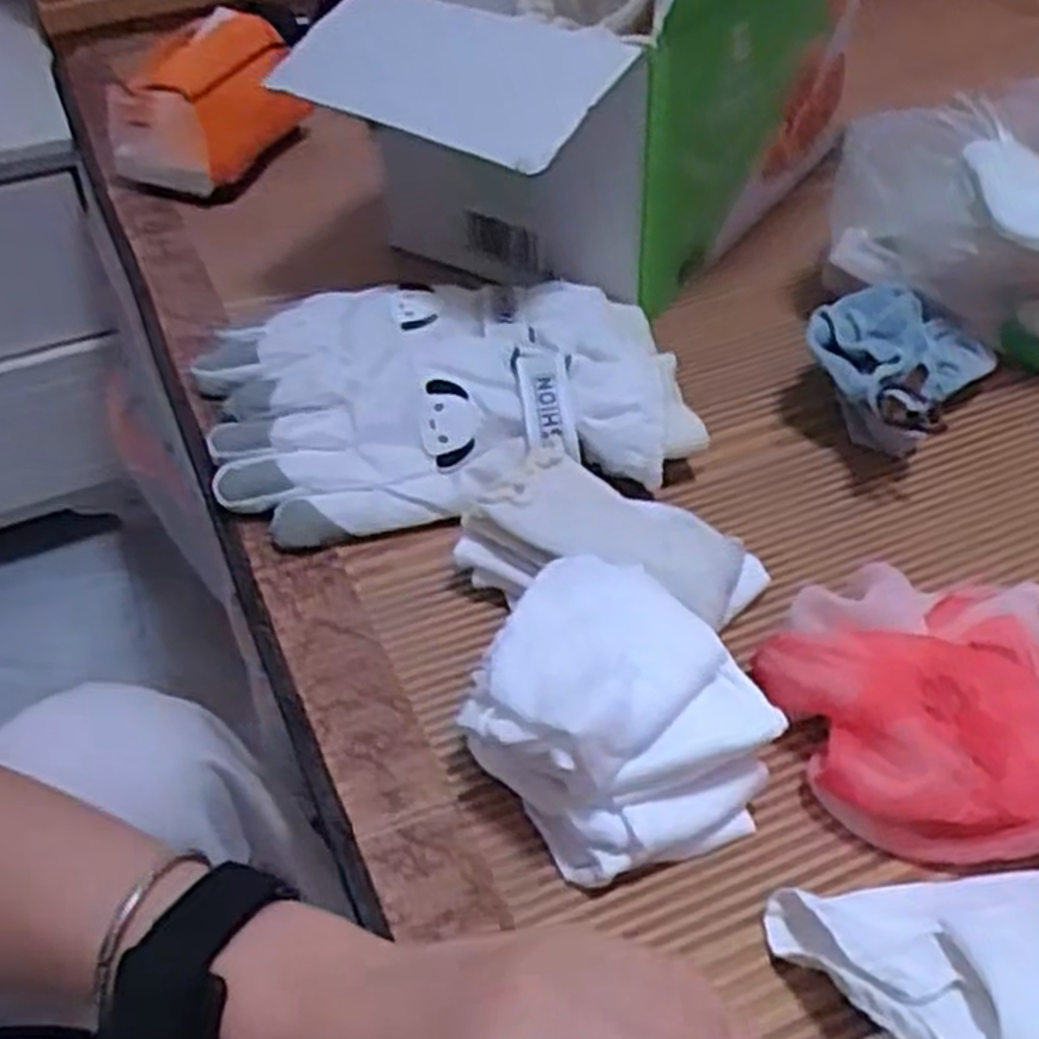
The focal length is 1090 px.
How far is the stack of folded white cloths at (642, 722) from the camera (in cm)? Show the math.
Edge pixels: (537, 574), (750, 833)
True span ≈ 13.0 cm
Span in the image = √((750 − 537)² + (833 − 574)²) = 335 px
Distance from the camera = focal length × true span / span in the image = 1090 × 13.0 / 335 = 42.3 cm
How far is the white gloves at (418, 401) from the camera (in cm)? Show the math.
Edge pixels: (207, 442), (677, 363)
True span ≈ 26.6 cm
Span in the image = √((677 − 207)² + (442 − 363)²) = 477 px
Distance from the camera = focal length × true span / span in the image = 1090 × 26.6 / 477 = 60.8 cm
